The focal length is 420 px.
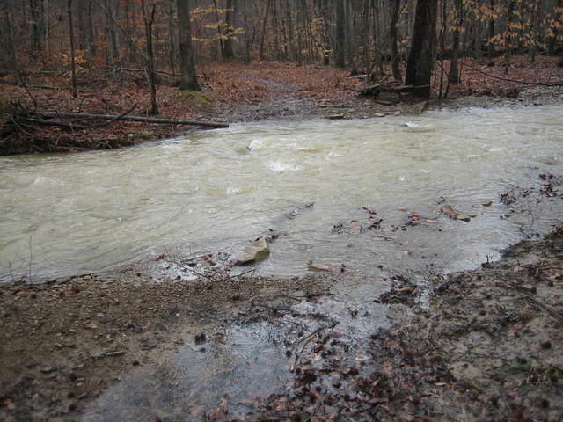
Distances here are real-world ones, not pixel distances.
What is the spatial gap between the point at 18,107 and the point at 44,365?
1002 centimetres

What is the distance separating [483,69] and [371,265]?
2040 cm

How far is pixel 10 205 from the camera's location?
6742mm

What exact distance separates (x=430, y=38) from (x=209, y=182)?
10.2m

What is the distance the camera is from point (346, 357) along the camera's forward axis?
3053mm

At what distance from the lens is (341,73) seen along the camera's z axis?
2430cm

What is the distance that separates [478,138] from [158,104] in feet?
33.3

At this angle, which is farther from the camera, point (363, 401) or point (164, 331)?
point (164, 331)

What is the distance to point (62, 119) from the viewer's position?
10.7 m

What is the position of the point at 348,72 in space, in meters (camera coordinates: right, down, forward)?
(3.95, -8.13, 24.45)

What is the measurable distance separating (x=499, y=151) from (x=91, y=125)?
1007cm

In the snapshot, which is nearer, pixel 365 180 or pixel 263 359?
pixel 263 359

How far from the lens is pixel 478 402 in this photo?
2484 mm

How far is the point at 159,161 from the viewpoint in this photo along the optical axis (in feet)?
30.3

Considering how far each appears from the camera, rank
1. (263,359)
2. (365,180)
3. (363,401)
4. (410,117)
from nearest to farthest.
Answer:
(363,401) < (263,359) < (365,180) < (410,117)

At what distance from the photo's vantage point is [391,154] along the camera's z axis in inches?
355

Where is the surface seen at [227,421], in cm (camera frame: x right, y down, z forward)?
(-33, 129, 254)

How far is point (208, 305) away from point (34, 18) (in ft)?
78.3

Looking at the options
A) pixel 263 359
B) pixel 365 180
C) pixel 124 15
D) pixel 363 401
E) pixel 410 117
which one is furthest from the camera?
pixel 124 15

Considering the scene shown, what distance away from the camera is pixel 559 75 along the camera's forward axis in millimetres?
18391

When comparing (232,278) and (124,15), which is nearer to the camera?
(232,278)

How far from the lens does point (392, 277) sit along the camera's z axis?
4.23 metres

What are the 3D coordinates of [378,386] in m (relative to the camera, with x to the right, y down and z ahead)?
(0.64, 1.15, 2.73)
